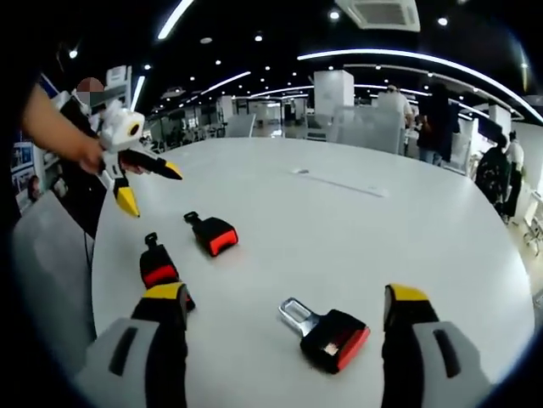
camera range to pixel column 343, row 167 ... 22.0 inches
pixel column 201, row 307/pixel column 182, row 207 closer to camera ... Pixel column 201, row 307
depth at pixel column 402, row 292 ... 3.0 inches
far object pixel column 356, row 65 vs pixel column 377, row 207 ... Pixel column 356, row 65
